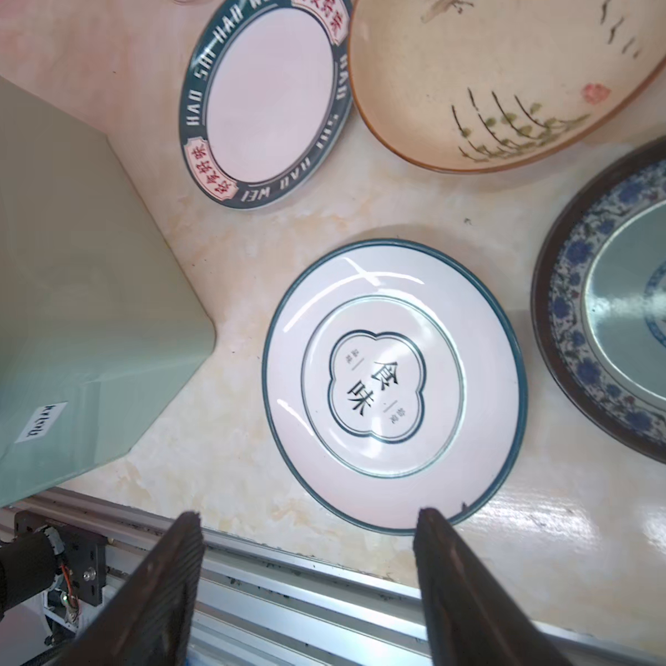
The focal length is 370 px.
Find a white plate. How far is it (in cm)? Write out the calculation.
Pixel: (395, 382)
Edges: (267, 416), (520, 353)
Span in pixels = √((520 − 267)² + (416 − 353)²) = 261 px
Real span ≈ 17.8 cm
Depth = focal length × real span / span in pixels = 370 × 17.8 / 261 = 25.2 cm
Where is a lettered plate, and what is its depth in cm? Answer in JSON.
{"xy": [266, 98], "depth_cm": 31.1}
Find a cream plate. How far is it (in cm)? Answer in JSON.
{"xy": [488, 81], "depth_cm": 22.6}
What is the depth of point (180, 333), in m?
0.301
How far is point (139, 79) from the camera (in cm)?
40.8
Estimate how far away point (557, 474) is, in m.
0.210
